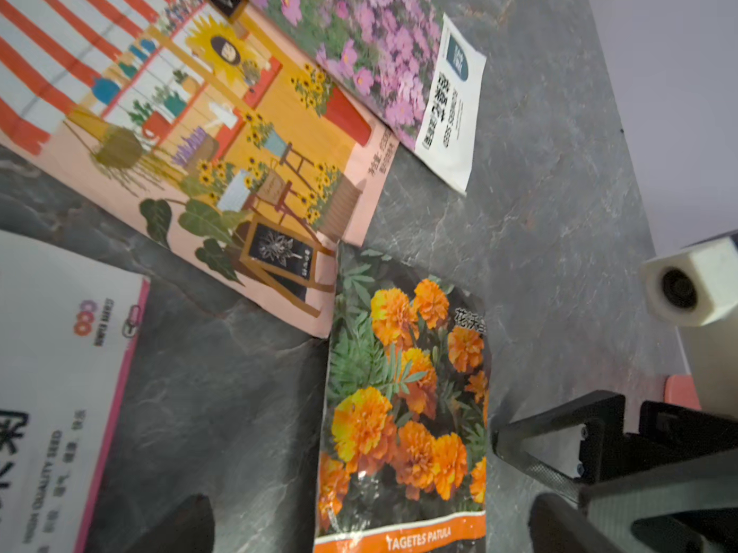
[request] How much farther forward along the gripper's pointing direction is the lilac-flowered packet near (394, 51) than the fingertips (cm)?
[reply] About 16.7 centimeters.
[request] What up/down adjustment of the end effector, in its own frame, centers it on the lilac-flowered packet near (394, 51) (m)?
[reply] Up: 0.119 meters.
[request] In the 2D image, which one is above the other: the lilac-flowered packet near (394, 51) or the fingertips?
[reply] The lilac-flowered packet near (394, 51).
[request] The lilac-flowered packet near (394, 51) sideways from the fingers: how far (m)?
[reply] Right: 0.016 meters.
